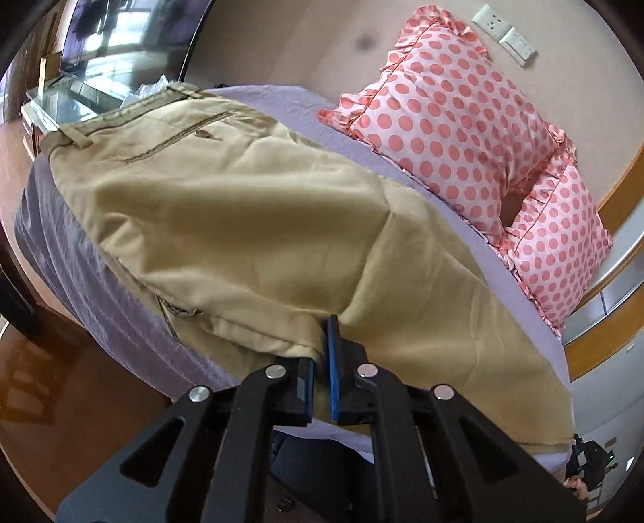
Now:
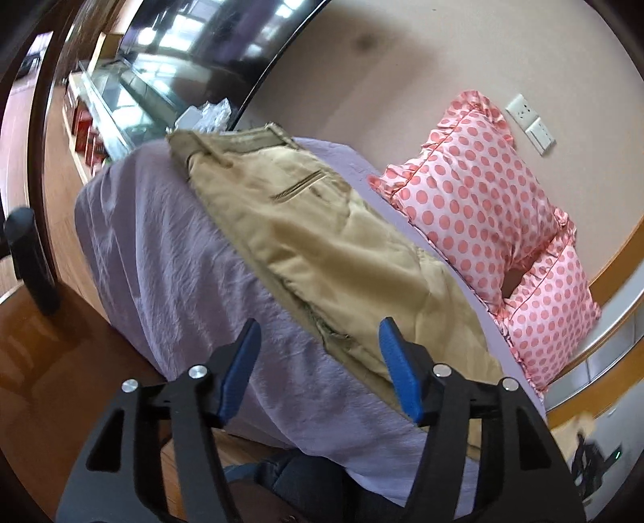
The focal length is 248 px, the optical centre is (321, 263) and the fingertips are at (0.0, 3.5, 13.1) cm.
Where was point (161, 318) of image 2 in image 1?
[87, 319]
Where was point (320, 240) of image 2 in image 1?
[161, 186]
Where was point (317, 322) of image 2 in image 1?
[162, 302]
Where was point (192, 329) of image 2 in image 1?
[110, 325]
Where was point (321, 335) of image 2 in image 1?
[167, 318]
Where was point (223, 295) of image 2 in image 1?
[102, 286]
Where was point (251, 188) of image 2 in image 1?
[105, 159]
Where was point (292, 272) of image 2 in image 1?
[118, 245]
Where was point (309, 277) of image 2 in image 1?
[138, 246]
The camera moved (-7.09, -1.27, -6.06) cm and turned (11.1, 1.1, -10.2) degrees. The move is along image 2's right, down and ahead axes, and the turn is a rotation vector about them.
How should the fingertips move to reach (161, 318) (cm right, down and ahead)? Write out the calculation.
Match in image 1: (87, 319)
Lens distortion: too large to triangulate
Estimated depth: about 19.1 cm
Right of the camera: about -14.9 cm
Down from the camera: about 5.0 cm
Offset = (right, down, depth) - fingertips = (-14.9, 5.0, 19.1) - (0.0, 3.5, 13.1) = (-14.9, 1.5, 6.0) cm
Would the fingertips close on that exact spot? no
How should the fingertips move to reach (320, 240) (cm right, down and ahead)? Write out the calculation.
Match in image 1: (161, 186)
Lens distortion: too large to triangulate
Estimated depth: about 16.7 cm
Right of the camera = (x - centre x) * depth / focal length = (320 - 321) * 16.7 / 248 = -0.1 cm
Down from the camera = (y - centre y) * depth / focal length = (240 - 263) * 16.7 / 248 = -1.5 cm
Offset = (right, down, depth) - fingertips = (-0.1, -1.5, 16.7) - (0.0, 3.5, 13.1) = (-0.1, -5.0, 3.6) cm
Would the fingertips close on that exact spot? no
